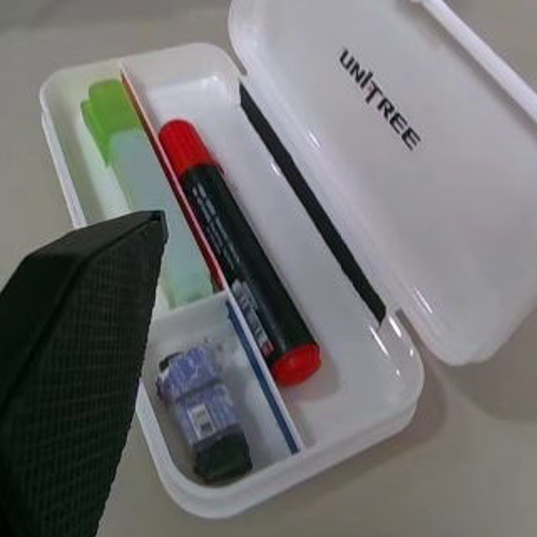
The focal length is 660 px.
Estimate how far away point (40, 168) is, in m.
0.267
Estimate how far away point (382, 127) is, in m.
0.239
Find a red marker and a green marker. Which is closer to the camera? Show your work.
Red marker: at (275, 322), depth ≈ 21.7 cm
Green marker: at (111, 121), depth ≈ 26.8 cm
Compare the depths: 21.7 < 26.8
Closer to the camera: red marker
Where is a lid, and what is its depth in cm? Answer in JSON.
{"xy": [457, 186], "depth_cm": 21.1}
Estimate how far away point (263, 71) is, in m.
0.295
